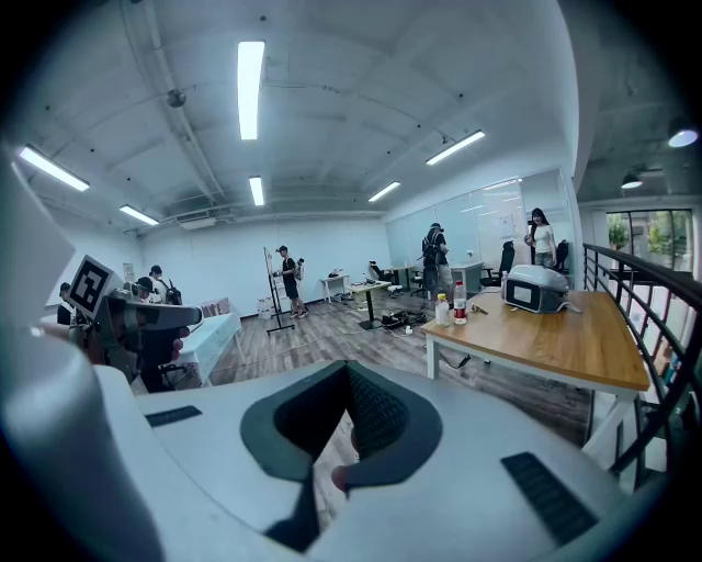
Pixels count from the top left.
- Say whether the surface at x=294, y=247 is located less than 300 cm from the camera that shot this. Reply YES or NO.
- NO
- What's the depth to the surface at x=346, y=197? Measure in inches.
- about 195.6 in
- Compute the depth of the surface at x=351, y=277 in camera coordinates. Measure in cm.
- about 566.5 cm
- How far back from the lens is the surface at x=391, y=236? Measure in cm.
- about 589.8 cm
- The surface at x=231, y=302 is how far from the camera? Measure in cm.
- about 431.0 cm
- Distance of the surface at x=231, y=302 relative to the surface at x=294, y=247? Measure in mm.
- about 2529 mm
